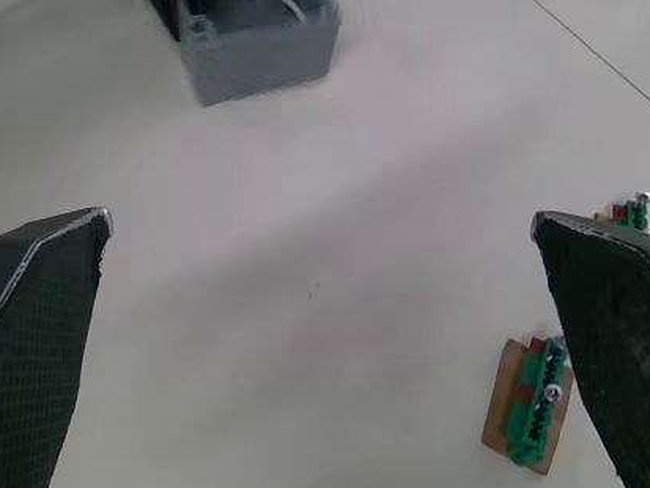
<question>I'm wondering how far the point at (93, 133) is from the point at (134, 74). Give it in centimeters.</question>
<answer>4.0 cm.</answer>
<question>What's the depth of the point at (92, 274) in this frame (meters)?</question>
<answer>0.095 m.</answer>
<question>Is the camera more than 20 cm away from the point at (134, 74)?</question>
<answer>Yes.</answer>
